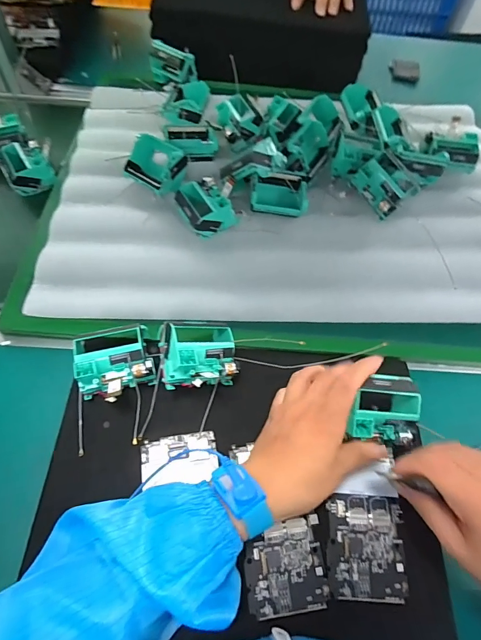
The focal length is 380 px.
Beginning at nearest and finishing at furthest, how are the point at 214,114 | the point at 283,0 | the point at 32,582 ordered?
the point at 32,582
the point at 214,114
the point at 283,0

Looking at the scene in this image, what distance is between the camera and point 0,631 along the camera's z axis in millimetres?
198

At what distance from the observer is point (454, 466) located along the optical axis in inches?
10.30

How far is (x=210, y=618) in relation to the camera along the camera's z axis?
0.772ft

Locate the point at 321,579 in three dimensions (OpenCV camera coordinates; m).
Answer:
(0.065, 0.210, 0.307)

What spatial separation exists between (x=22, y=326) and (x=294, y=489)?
316 mm

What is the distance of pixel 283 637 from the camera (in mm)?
237

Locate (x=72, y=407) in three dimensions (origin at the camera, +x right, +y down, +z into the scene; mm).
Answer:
(-159, 83, 358)

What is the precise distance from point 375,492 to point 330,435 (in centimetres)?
8.9

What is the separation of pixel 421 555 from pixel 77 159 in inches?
23.44

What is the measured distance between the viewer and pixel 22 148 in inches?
20.30

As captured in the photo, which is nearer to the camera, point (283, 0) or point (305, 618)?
point (305, 618)

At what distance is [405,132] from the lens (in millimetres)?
558

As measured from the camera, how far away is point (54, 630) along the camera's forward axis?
204 millimetres

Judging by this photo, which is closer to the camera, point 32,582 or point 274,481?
point 32,582

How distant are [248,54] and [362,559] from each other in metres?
0.750

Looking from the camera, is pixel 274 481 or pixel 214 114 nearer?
pixel 274 481

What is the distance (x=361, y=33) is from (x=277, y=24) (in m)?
0.138

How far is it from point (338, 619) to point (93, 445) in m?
0.246

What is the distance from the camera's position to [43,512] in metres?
0.318

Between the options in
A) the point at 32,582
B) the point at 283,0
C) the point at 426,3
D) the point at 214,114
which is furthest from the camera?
the point at 426,3

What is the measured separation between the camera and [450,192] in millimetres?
520

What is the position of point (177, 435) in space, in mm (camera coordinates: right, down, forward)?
(-59, 107, 351)
